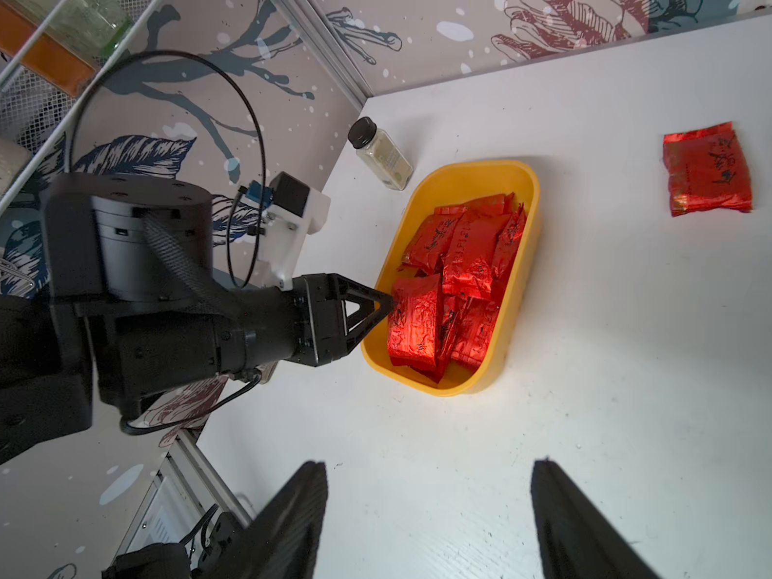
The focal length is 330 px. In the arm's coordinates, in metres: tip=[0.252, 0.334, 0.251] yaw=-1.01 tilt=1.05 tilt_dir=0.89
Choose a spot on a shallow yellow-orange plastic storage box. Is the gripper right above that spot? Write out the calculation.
Shallow yellow-orange plastic storage box: pixel (465, 181)
Spot straight below the gripper: (563, 482)
Gap right in the image: about -0.051 m
Gap up in the image: about 0.302 m
Image right, in the arm's axes = (cos(yaw), sin(yaw)) = (cos(-1.01), sin(-1.01)) = (0.532, -0.847)
Image up, in the arm's axes = (-sin(yaw), cos(yaw)) = (0.847, 0.532)
Move = gap right * image right + gap up * image up = -0.051 * (0.532, -0.847) + 0.302 * (0.847, 0.532) = (0.229, 0.204) m
New position = tip + move = (0.252, 0.334) + (0.229, 0.204) = (0.481, 0.538) m
Length of the move = sqrt(0.229^2 + 0.204^2) = 0.307 m
Lined up (within 0.02 m)? 0.307 >= 0.02, so no
